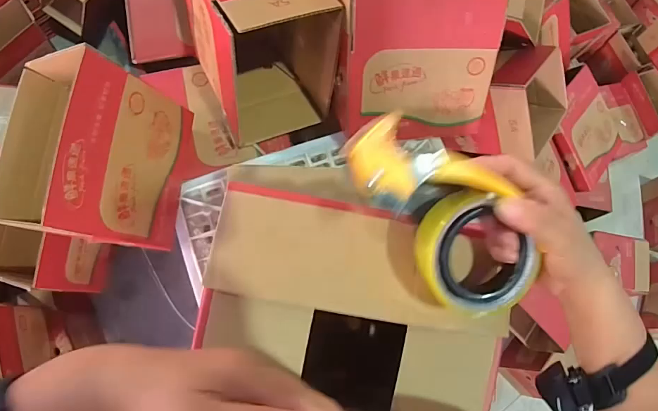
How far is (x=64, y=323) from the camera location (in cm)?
93.8

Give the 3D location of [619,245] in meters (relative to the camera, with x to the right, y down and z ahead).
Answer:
(0.954, 0.123, 1.170)

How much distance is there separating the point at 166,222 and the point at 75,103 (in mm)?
282

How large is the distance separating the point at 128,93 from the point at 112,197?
0.532 ft

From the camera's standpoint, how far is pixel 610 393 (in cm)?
27.3

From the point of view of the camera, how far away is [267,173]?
0.618 metres

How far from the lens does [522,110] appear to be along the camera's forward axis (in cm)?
80.0

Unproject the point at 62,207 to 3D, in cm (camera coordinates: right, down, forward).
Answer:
(-34.3, 0.1, 48.5)

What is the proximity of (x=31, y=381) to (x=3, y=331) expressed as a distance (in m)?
0.686

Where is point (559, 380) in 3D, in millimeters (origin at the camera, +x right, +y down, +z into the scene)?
(209, 149, 319)

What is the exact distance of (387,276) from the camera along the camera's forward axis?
1.124 ft

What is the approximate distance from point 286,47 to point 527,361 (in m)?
1.091

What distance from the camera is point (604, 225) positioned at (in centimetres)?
149.9

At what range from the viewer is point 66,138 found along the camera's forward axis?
1.595ft

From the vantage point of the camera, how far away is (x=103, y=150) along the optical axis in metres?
0.549

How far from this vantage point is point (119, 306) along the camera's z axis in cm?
117.3
